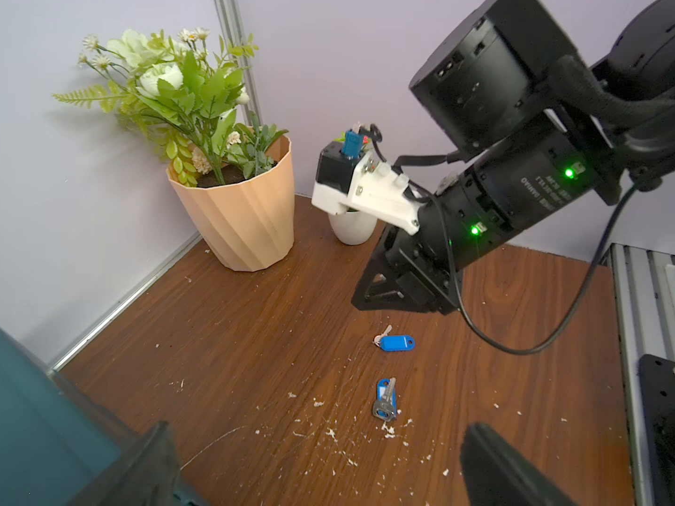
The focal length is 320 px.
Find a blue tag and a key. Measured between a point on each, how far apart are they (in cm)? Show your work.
Blue tag: at (392, 343), depth ≈ 44.3 cm
Key: at (383, 409), depth ≈ 38.5 cm
Offset across the image ≈ 6.4 cm
Depth offset = 44.3 − 38.5 = 5.8 cm
Total distance = √(offset across the image² + depth offset²) = √(6.4² + 5.8²) = 8.6 cm
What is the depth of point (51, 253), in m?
0.451
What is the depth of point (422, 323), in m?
0.466
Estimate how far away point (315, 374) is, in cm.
42.8
